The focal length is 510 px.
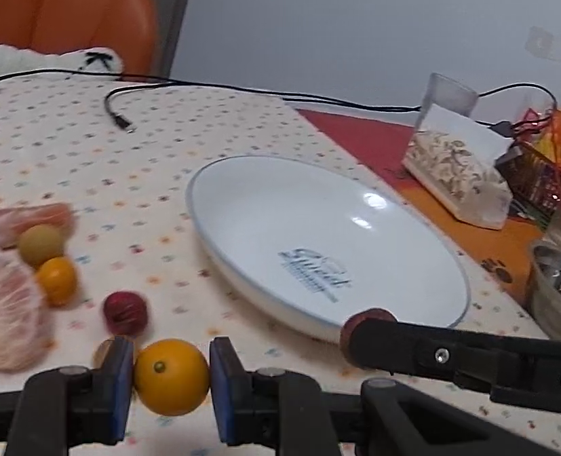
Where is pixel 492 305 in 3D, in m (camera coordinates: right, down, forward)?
(0.186, 0.065, 0.408)

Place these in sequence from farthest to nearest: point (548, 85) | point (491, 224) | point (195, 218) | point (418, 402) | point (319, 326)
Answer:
point (548, 85) → point (491, 224) → point (195, 218) → point (319, 326) → point (418, 402)

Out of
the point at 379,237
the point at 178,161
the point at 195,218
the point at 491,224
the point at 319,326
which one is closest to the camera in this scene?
the point at 319,326

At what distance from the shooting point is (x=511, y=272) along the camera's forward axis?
501mm

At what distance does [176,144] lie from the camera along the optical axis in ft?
1.529

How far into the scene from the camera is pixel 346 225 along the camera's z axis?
410mm

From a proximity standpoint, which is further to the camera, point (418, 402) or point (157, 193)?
point (157, 193)

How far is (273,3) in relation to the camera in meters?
1.416

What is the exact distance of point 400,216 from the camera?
0.411 metres

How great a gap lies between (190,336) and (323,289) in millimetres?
108

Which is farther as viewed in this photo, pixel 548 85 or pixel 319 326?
pixel 548 85

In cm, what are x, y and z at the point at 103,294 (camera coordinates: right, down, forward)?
(-9.7, 3.7, 26.5)

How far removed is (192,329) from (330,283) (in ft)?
0.375

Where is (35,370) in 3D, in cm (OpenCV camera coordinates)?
(-10.9, 6.6, 20.4)

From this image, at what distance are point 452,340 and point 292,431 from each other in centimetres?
13.1

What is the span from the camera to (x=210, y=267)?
32.2 centimetres

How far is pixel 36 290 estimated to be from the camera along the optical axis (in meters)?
0.218

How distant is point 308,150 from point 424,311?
0.291 meters

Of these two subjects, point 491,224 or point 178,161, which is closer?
point 178,161

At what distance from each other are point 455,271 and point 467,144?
11.18 inches

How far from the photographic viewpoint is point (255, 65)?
1.509m

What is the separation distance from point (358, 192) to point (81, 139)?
0.246m

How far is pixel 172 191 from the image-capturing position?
38.8 centimetres
